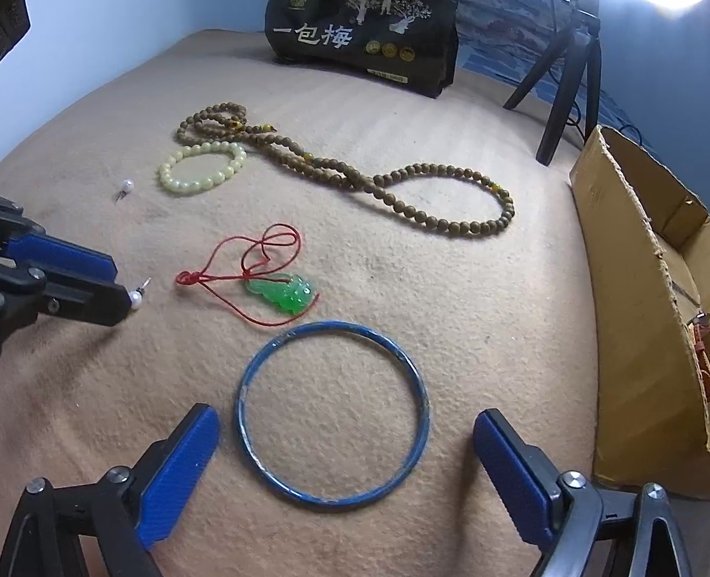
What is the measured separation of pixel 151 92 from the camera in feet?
0.934

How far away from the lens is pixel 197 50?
395 mm

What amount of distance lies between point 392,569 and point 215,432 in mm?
78

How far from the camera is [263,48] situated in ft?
1.284

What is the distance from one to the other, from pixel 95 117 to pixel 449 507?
461 millimetres

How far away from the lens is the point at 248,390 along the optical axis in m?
0.113

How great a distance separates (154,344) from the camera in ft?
0.391

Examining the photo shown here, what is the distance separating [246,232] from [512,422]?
0.491ft

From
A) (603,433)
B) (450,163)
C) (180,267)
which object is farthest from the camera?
(450,163)

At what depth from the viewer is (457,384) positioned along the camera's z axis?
0.122m

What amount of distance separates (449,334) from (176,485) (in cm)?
11.6

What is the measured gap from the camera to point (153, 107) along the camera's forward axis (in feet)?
0.844

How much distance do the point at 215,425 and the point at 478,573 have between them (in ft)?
0.361

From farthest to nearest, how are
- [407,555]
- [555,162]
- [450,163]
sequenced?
1. [555,162]
2. [450,163]
3. [407,555]

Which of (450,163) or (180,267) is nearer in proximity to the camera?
(180,267)

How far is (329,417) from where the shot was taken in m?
0.111

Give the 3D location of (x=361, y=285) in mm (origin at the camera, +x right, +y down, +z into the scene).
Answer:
(3, -1, 146)

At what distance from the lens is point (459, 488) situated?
9.9cm

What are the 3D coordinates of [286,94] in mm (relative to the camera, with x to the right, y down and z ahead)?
(-64, -187, 273)

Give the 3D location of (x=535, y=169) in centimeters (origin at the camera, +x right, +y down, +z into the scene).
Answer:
(15.5, -10.5, 24.2)

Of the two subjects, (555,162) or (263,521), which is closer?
(263,521)

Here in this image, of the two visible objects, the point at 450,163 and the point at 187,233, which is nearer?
the point at 187,233

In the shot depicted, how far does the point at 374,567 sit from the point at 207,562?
5.7cm
